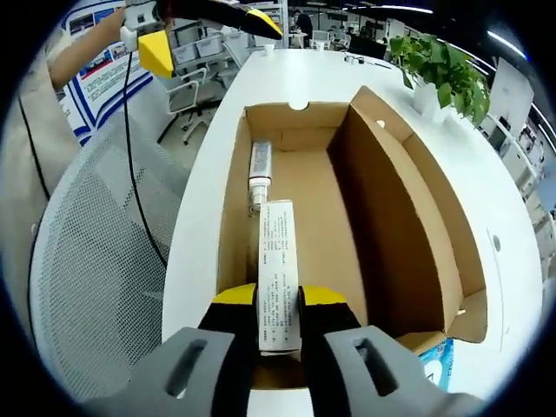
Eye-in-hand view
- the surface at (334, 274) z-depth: 7 inches
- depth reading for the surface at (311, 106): 9 inches
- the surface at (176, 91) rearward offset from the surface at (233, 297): 49 inches
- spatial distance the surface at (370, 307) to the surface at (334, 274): 2 inches
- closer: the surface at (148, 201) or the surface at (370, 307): the surface at (370, 307)
